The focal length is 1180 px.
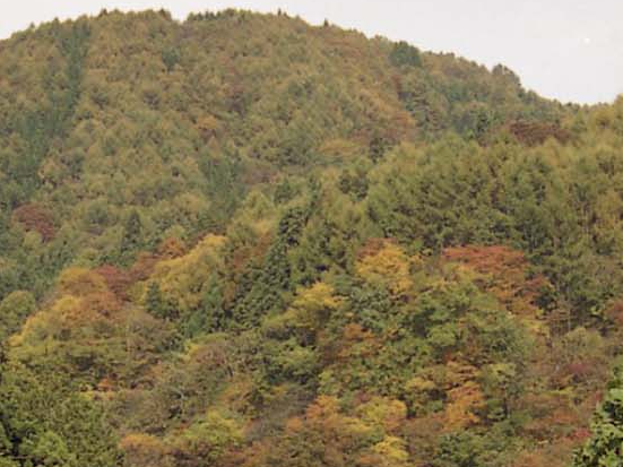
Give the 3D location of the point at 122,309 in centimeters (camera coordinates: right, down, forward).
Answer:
(-1091, 442, 6852)

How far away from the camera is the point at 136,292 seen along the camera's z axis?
234 ft

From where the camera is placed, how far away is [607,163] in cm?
6418

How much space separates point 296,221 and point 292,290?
6300 millimetres

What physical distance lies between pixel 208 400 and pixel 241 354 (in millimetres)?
3685

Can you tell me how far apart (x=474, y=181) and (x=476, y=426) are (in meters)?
24.5

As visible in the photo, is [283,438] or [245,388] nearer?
[283,438]

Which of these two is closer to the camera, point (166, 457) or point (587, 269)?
point (166, 457)

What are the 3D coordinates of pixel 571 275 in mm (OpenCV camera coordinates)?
(12396, 2012, 55979)

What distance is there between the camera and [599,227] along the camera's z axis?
59.0 meters

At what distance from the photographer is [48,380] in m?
38.9

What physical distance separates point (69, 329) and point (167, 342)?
6.54 meters

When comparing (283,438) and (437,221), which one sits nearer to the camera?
(283,438)

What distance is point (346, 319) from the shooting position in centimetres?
5299

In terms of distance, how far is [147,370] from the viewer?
61427 mm

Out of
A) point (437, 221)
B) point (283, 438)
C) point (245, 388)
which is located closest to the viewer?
point (283, 438)

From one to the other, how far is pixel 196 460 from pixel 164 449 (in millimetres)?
3294

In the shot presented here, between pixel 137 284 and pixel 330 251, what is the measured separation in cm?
1702

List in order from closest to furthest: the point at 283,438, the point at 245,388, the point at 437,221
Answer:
the point at 283,438, the point at 245,388, the point at 437,221

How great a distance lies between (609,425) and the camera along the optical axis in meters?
7.25

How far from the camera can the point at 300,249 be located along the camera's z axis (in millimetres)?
61417

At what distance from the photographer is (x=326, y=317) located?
181ft

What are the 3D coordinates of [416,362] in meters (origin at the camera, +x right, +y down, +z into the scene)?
(4.24, 5.20, 47.24)
